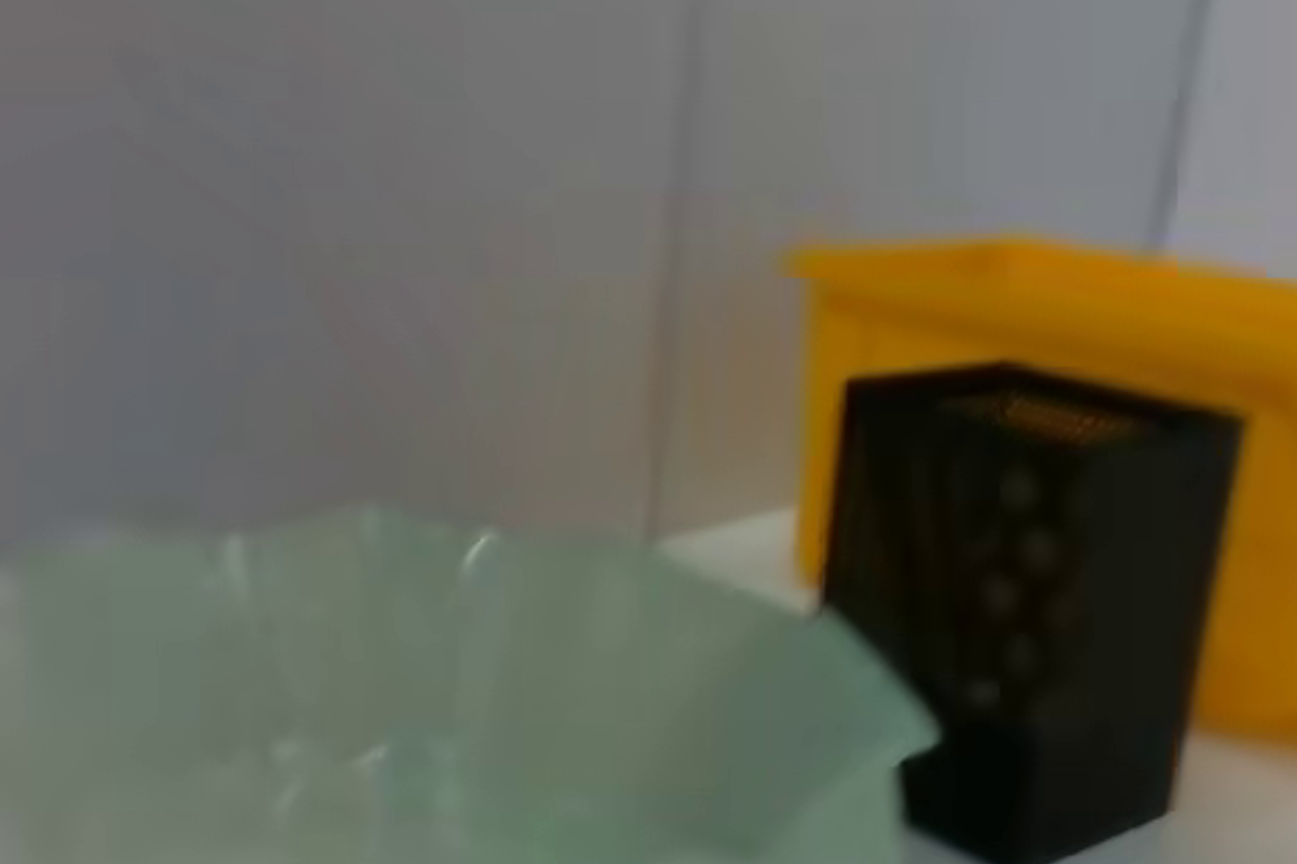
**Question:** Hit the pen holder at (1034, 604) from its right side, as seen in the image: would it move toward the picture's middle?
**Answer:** yes

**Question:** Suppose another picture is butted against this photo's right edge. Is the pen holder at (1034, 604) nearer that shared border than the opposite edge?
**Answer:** yes

